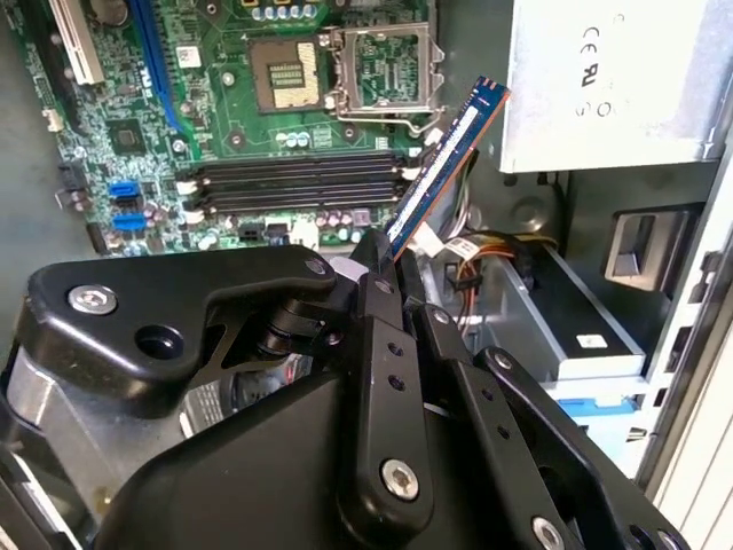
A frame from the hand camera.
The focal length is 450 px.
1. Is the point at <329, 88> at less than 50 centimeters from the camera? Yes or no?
Yes.
